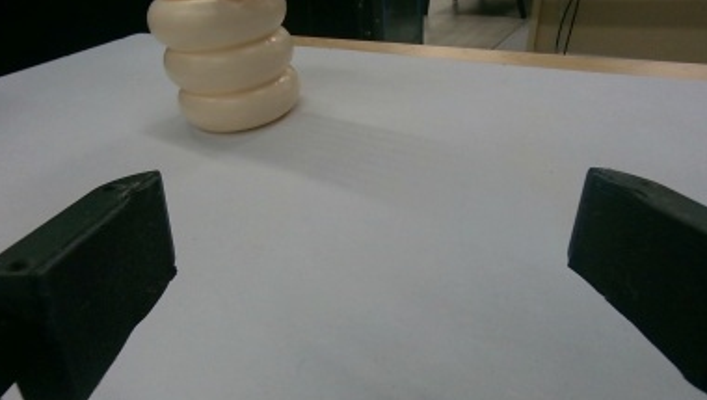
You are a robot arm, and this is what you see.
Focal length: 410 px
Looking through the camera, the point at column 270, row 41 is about 29.6 centimetres away.
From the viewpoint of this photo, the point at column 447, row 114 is 31.0 centimetres away.
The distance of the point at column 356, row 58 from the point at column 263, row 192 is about 24.7 centimetres.
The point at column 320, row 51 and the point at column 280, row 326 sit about 38.4 centimetres from each other.
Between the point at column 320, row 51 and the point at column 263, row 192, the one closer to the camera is the point at column 263, row 192.
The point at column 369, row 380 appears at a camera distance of 14.6 centimetres.
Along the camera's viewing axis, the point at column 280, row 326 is 16.9 centimetres out.
